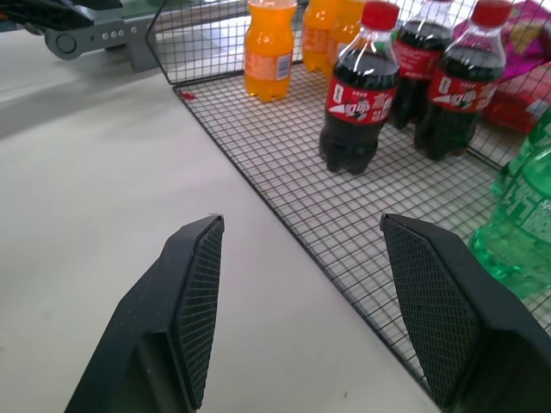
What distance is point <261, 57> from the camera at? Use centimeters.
40.9 centimetres.

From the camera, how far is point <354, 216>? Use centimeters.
31.9 centimetres.

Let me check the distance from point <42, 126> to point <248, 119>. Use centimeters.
23.6 centimetres.

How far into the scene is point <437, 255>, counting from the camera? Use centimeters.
7.3 centimetres.

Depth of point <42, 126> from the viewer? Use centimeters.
37.8 centimetres.

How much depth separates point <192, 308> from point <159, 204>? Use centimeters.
24.2 centimetres.

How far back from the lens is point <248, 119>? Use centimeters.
42.4 centimetres.

